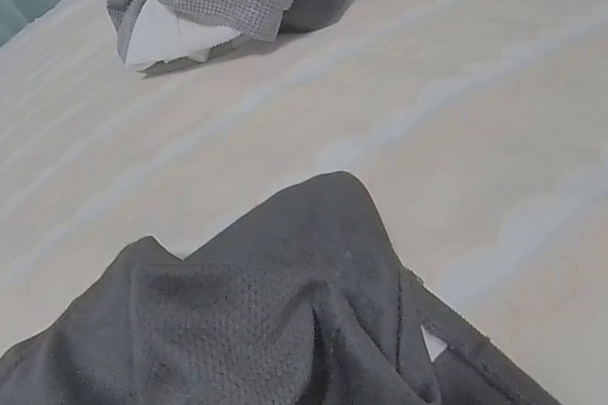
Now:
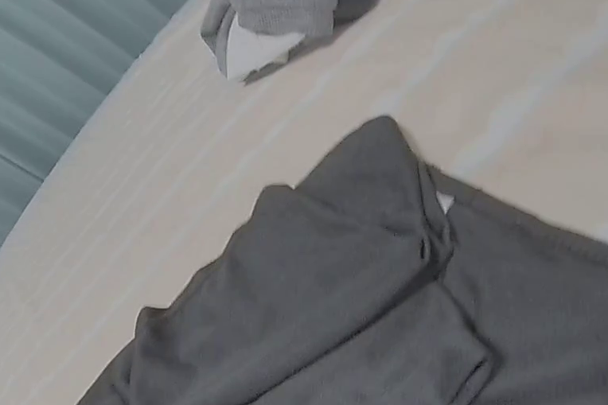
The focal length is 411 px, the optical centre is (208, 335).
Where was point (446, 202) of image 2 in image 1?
[435, 348]
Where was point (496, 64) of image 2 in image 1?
[509, 145]
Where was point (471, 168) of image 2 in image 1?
[468, 296]
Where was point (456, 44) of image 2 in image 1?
[450, 99]
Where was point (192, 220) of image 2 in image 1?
[38, 248]
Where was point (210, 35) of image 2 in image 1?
[118, 7]
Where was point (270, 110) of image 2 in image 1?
[171, 119]
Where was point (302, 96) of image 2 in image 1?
[218, 110]
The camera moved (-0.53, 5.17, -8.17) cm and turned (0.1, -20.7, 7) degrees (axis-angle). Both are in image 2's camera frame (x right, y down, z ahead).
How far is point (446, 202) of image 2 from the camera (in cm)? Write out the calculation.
Same point in image 1: (435, 348)
Lens distortion: too large to triangulate
Depth by eye ≈ 16.0 cm
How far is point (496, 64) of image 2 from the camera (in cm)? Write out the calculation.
Same point in image 1: (509, 145)
Lens distortion: too large to triangulate
Depth by eye ≈ 16.3 cm
